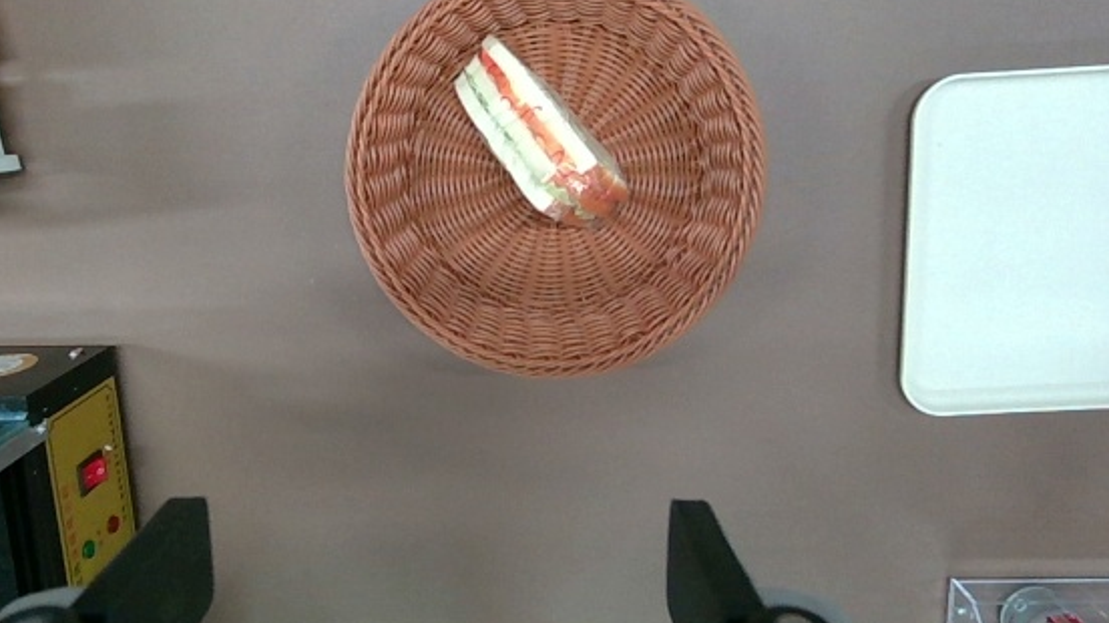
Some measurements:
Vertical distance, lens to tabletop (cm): 60
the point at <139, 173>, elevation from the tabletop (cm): 0
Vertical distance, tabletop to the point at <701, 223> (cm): 3
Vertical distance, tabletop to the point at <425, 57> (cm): 3
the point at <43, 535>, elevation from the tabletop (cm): 12
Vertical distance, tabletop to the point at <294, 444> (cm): 0
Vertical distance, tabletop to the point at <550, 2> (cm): 3
